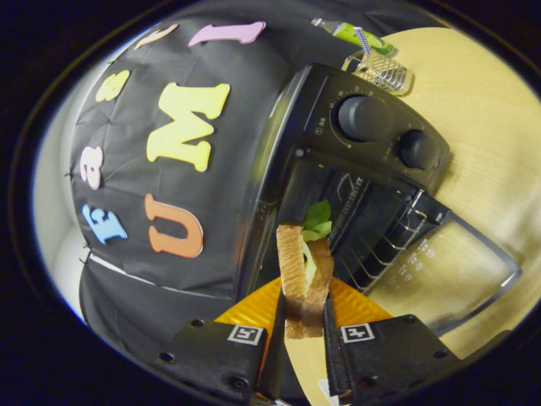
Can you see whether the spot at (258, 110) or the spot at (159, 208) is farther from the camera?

The spot at (159, 208).

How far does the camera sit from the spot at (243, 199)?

64.5 cm.

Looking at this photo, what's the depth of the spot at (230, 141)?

57.5 cm.

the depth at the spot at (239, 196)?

64.1 cm.

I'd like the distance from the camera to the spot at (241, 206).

65.5 cm.

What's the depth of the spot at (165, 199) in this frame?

64.8 cm.

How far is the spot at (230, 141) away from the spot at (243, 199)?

23.5 cm.

